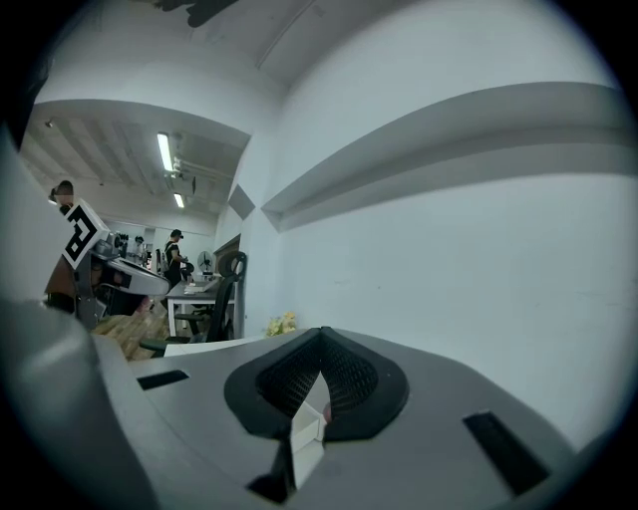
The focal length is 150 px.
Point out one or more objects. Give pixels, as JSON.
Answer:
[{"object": "box", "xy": [307, 427]}]

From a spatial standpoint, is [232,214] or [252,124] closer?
[252,124]

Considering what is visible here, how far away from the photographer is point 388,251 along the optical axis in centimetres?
44.8

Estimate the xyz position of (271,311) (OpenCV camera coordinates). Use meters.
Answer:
(-0.336, 0.384, 0.964)

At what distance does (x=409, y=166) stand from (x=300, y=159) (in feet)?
1.478

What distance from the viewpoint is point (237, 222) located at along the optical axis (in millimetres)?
1745

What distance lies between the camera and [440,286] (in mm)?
325

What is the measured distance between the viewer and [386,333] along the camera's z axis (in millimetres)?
414

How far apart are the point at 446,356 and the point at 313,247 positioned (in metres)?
0.644

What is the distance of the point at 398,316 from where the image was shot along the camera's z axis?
1.303 ft

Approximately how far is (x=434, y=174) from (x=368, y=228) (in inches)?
10.67

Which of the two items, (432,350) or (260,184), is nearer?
(432,350)

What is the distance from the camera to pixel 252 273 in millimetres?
903

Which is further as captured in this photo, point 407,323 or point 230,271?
point 230,271

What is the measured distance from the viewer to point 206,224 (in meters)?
4.612

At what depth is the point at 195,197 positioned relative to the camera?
3606 mm

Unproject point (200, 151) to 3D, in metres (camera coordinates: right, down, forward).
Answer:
(-2.274, -1.954, 2.070)

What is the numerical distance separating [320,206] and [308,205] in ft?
0.355
